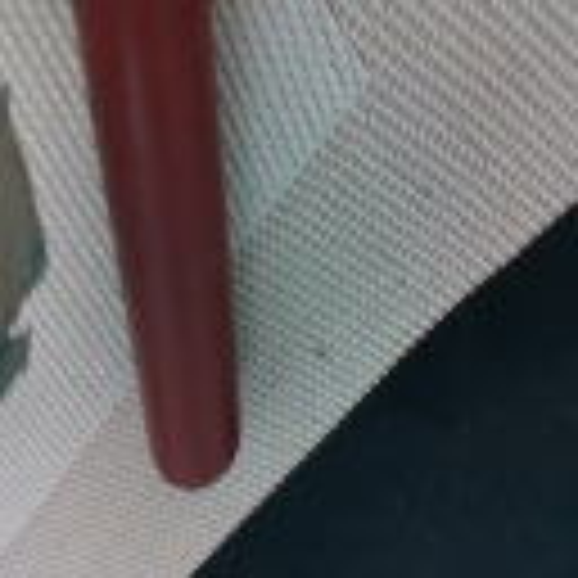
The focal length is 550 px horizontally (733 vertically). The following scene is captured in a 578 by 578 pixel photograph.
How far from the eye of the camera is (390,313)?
0.119 metres

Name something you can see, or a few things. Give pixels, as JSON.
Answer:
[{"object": "sausage", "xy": [164, 228]}, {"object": "mat", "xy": [386, 205]}]
